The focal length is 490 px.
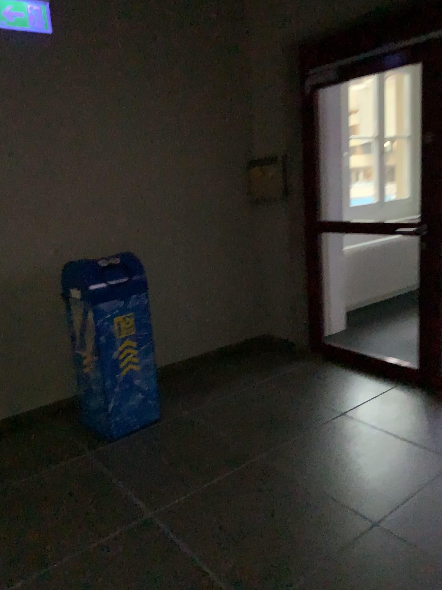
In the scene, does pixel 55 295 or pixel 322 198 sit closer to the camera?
pixel 55 295

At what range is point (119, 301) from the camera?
2838 mm

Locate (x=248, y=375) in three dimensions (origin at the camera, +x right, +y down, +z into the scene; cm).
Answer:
(22, 66, 372)

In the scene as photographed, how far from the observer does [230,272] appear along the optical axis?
419 centimetres

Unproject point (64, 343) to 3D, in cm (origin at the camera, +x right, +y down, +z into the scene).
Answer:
(-107, 38, 337)

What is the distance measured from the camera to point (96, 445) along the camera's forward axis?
2877mm

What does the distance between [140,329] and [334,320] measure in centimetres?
219

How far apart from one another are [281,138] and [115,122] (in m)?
1.38

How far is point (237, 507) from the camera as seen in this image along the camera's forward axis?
2230mm

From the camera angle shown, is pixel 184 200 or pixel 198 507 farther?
pixel 184 200

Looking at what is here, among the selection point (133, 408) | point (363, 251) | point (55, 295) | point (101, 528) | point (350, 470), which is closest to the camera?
point (101, 528)

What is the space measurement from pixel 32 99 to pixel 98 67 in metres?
0.52

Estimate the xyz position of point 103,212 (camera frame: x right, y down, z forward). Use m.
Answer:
(-0.82, -0.54, 3.43)

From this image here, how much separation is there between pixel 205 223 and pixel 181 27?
4.78 feet

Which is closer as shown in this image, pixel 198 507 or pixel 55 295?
pixel 198 507

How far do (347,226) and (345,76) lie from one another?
1031mm

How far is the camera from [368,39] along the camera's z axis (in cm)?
318

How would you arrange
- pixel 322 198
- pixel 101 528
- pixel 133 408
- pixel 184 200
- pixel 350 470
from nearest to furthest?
pixel 101 528, pixel 350 470, pixel 133 408, pixel 184 200, pixel 322 198

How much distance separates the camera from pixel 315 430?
284 centimetres

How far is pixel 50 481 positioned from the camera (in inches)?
100

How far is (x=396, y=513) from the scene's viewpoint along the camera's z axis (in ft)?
6.86

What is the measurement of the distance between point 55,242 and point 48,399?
1.07 metres

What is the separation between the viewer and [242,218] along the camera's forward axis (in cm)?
420
